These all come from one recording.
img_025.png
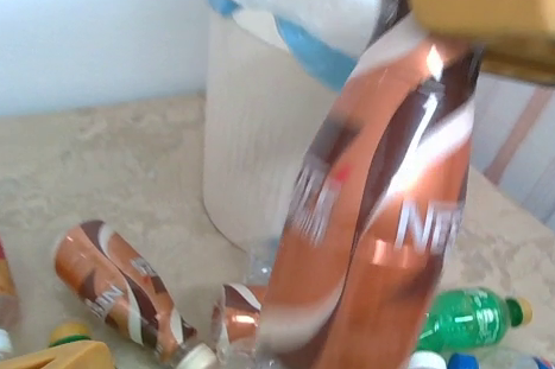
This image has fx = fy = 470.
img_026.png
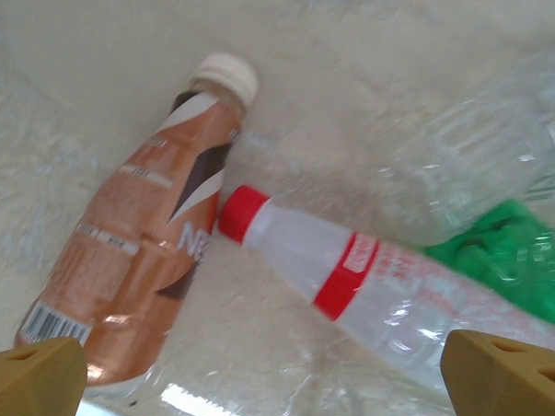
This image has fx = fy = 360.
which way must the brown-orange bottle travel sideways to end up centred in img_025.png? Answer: left
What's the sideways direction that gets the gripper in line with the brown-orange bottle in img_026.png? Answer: left
